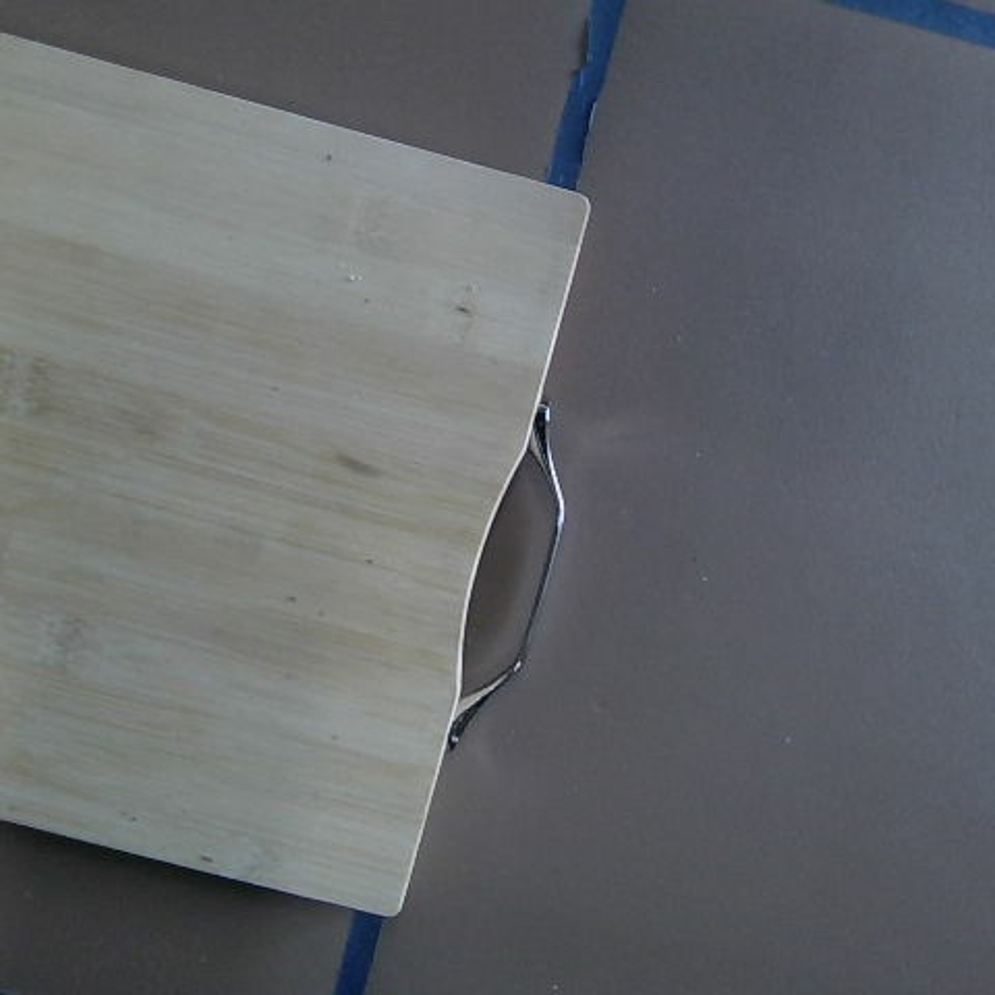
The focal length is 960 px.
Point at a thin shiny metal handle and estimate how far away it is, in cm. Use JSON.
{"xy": [471, 699], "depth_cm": 32.0}
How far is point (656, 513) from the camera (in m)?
0.32
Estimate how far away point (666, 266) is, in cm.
31.0
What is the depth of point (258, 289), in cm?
29.7
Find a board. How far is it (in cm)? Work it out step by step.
Position in the image: (191, 357)
Opposite edges: (18, 822), (215, 94)
Apparent size = sqrt((215 - 18)^2 + (822 - 94)^2) = 754 px
Actual size: about 24.1 cm
Distance from the camera = focal length * actual size / apparent size = 960 * 24.1 / 754 = 30.7 cm
